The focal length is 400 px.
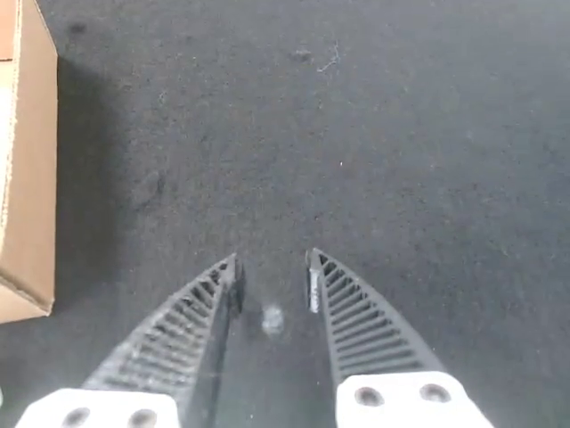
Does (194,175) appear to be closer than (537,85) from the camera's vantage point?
Yes

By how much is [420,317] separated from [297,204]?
7.4 centimetres

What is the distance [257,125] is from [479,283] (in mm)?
132

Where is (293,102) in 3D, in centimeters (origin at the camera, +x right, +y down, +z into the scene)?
(0.8, -5.9, 22.4)

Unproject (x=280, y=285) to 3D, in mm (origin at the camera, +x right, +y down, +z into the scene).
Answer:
(1, 33, 176)

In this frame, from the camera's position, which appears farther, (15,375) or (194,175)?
(194,175)

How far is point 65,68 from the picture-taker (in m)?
0.22

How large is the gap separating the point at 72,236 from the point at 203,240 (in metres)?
0.06

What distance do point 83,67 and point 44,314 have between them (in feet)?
0.44

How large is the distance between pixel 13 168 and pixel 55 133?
0.06m

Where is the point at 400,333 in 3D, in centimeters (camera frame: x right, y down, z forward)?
(2.8, 2.8, 9.3)

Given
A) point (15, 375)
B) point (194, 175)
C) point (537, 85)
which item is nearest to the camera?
point (15, 375)

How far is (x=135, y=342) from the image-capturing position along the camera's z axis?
3.57 inches

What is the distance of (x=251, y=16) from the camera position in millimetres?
252

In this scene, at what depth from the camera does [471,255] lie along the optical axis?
0.19 metres

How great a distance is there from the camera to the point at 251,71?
0.23 metres

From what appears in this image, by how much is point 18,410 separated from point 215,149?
13.3 centimetres

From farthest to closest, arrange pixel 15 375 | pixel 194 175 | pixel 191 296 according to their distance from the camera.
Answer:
pixel 194 175 > pixel 15 375 > pixel 191 296

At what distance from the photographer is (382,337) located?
0.308ft

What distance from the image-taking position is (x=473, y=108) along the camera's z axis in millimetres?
233

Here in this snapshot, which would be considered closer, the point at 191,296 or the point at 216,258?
the point at 191,296

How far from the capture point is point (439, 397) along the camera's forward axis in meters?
0.08

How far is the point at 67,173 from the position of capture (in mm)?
190
